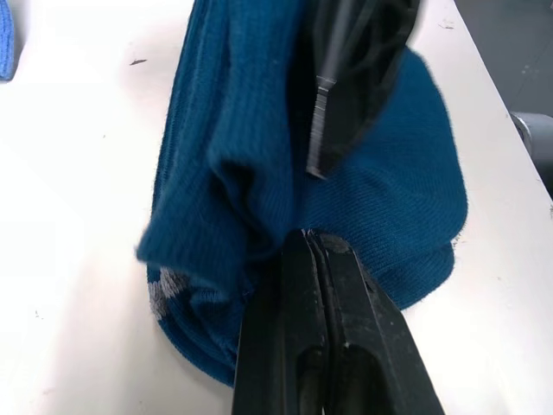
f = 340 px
* **distance from camera to the spot at pixel column 378, row 354:** 0.054m
* **camera range gap the spot at pixel column 72, row 251 over the spot at pixel column 260, row 213:** 0.032m
* **closer: the spot at pixel column 238, row 73 or the spot at pixel column 43, row 236:** The spot at pixel column 238, row 73
* **distance camera to the spot at pixel column 196, row 106:** 0.070m
